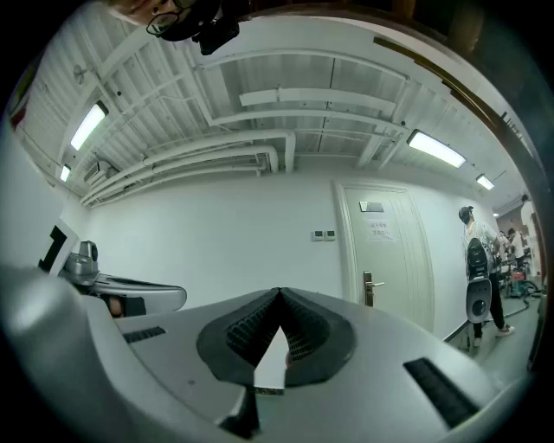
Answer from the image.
- the spot at x=271, y=247 distance from lens: 1.2 m.
- the spot at x=222, y=201 distance from lens: 1.4 m.
- the spot at x=247, y=158 distance from lens: 1.4 m.
- the spot at x=174, y=245 distance from lens: 1.2 m.
